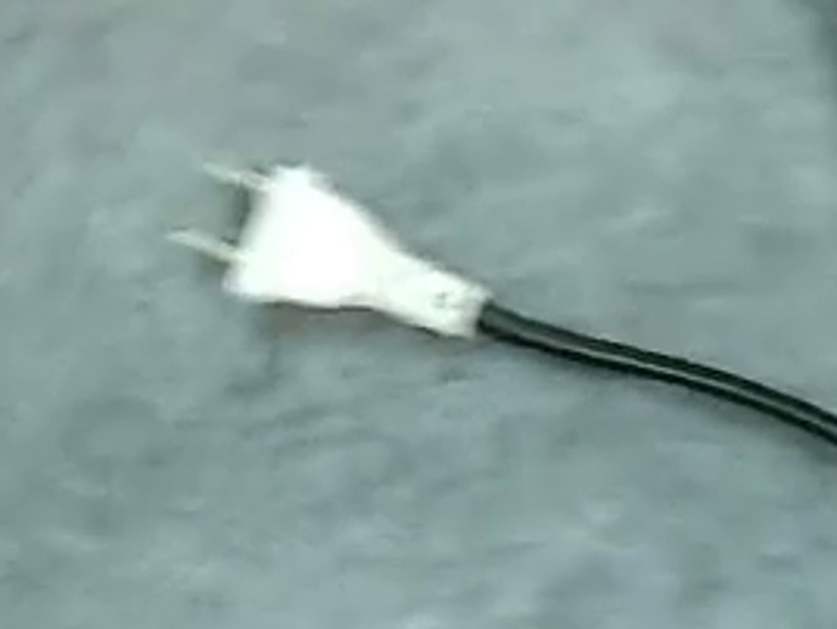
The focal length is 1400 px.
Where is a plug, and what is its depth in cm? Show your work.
Position in the image: (306, 247)
Edges: (321, 307), (340, 194)
Apparent size = √((340 - 321)² + (307 - 194)²) = 115 px
Actual size ≈ 1.9 cm
Distance from the camera = focal length · actual size / apparent size = 1400 · 1.9 / 115 = 23.1 cm
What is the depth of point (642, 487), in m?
0.24
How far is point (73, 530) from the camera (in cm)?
25.5
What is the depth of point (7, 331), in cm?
25.5
